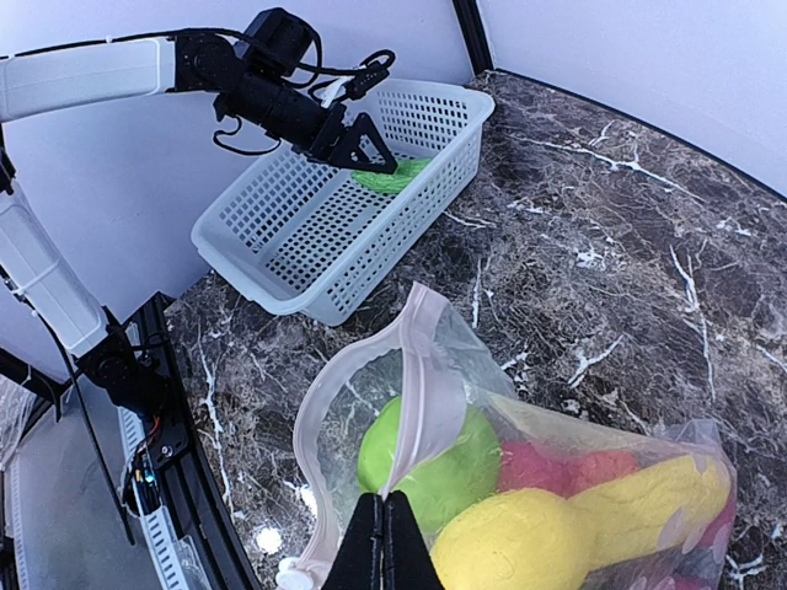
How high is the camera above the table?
The camera is at 35.7 cm.
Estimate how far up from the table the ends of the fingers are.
The drop is 25.7 cm.
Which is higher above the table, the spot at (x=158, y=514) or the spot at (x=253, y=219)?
It's the spot at (x=253, y=219).
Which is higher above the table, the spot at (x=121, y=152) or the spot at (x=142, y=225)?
The spot at (x=121, y=152) is higher.
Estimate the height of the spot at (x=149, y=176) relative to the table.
It's 16.0 cm up.
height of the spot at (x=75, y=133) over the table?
Its height is 28.7 cm.
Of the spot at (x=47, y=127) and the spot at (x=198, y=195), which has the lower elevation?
It's the spot at (x=198, y=195).
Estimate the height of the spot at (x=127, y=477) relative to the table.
Its height is 0.0 cm.
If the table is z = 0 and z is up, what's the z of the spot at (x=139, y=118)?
It's 23.9 cm up.
